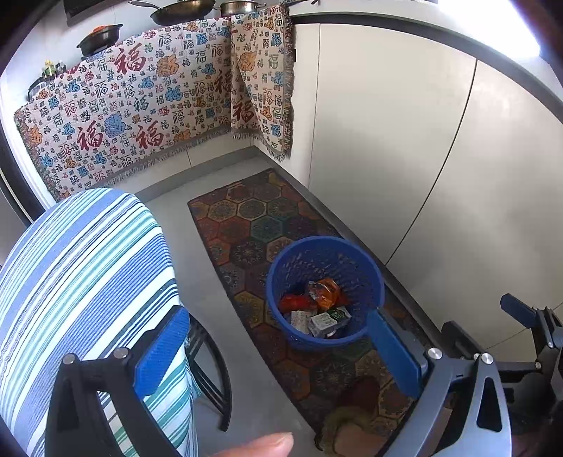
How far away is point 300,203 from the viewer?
3.056ft

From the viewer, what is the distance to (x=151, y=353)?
0.066 meters

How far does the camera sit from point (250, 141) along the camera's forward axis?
3.355 ft

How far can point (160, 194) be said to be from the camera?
96.1 centimetres

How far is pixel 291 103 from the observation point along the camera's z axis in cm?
63.3

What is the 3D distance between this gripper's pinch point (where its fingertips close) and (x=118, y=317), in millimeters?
176

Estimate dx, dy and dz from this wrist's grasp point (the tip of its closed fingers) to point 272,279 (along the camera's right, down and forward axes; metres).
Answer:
(-0.011, 0.044, 0.312)

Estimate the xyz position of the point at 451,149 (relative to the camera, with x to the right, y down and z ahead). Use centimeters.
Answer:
(33.8, -17.8, 28.7)

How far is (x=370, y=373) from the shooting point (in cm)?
50.3

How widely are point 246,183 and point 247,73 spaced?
20.73 inches

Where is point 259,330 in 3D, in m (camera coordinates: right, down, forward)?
(-0.054, 0.269, 0.607)

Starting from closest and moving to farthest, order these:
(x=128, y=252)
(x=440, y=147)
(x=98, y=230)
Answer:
(x=128, y=252), (x=98, y=230), (x=440, y=147)

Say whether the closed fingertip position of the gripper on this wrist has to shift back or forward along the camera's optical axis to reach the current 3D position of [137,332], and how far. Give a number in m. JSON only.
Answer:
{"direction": "forward", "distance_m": 0.032}

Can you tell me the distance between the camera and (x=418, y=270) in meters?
0.500

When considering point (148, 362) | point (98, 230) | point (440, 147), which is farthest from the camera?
point (440, 147)

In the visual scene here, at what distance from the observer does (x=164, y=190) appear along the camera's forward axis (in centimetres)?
95.8

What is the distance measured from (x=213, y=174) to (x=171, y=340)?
3.619 ft

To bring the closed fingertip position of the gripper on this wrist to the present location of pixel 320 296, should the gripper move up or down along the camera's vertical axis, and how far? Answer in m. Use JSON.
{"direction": "down", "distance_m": 0.116}

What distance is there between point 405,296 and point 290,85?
795mm

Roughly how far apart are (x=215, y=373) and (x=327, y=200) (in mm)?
682

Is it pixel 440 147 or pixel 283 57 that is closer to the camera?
pixel 440 147

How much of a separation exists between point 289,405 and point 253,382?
124mm

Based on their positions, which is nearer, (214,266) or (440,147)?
(440,147)

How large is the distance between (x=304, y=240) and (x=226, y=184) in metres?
0.675

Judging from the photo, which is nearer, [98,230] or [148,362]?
[148,362]

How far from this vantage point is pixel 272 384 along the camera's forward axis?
517 mm

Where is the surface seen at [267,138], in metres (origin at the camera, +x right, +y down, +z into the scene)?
(-0.038, -0.416, 0.803)
